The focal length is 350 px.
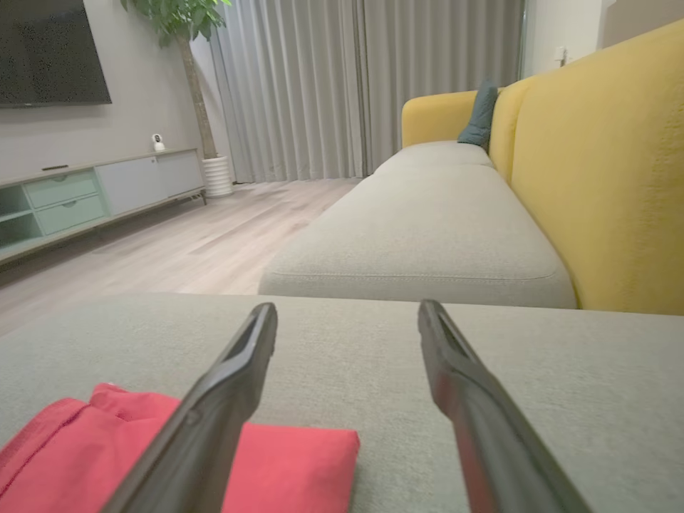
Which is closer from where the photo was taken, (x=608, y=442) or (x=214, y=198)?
(x=608, y=442)

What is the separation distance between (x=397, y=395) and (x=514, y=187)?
125.0 centimetres

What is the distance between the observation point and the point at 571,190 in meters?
0.642

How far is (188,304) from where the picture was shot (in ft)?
1.603

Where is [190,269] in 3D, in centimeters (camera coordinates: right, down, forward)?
(-73.8, 6.5, 171.3)

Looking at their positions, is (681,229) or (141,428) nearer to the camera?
(141,428)

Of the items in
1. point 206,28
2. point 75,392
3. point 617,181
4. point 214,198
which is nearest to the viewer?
point 75,392

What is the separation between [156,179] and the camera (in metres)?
2.678

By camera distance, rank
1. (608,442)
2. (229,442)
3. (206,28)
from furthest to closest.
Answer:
(206,28) → (608,442) → (229,442)

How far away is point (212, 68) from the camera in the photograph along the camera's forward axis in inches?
152.82

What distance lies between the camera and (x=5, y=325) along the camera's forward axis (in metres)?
1.339

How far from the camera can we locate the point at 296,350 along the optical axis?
1.091ft

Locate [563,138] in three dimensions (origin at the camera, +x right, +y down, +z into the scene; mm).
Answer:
(450, -240, 723)

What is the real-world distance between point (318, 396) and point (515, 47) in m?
3.767

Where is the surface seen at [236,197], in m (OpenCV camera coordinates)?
(-1.020, -0.574, 3.470)

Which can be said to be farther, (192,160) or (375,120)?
(375,120)

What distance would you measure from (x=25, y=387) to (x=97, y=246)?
2.393m

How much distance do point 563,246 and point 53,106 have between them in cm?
289.7

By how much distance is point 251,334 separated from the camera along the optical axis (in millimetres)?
99

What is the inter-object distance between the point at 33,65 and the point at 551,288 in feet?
9.578

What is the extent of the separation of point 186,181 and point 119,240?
33.03 inches

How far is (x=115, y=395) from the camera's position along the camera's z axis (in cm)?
25.1

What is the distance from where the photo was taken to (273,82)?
3816mm
